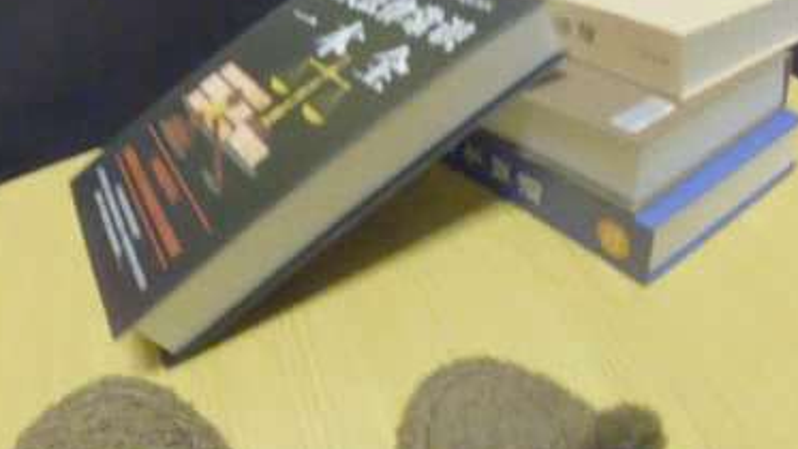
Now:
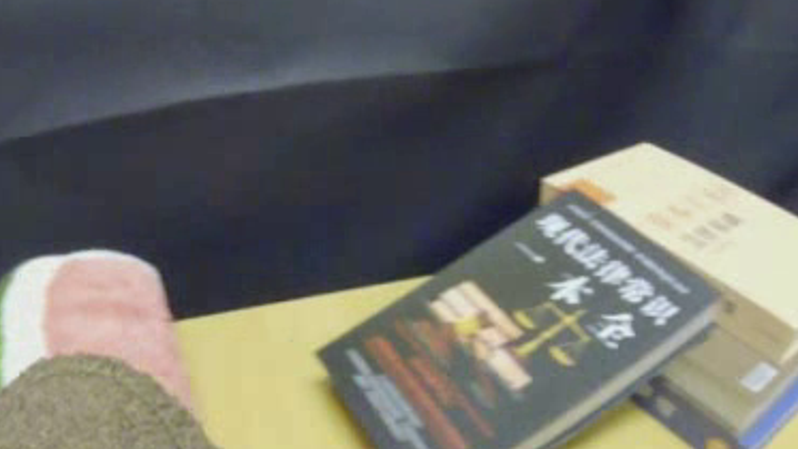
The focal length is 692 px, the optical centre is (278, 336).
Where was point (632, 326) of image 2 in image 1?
[409, 60]
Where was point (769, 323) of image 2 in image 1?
[646, 40]
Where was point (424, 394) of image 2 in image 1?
[153, 196]
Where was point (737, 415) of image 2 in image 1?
[624, 180]
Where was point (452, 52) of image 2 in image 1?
out of view
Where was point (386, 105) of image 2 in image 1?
out of view
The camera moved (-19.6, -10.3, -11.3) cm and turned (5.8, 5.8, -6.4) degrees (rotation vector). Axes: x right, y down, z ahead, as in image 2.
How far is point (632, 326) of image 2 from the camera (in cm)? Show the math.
Match in image 1: (409, 60)
Lens distortion: too large to triangulate
Depth by eye ≈ 42.8 cm
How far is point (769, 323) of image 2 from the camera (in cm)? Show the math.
Match in image 1: (646, 40)
Lens distortion: too large to triangulate
Depth by eye ≈ 40.3 cm
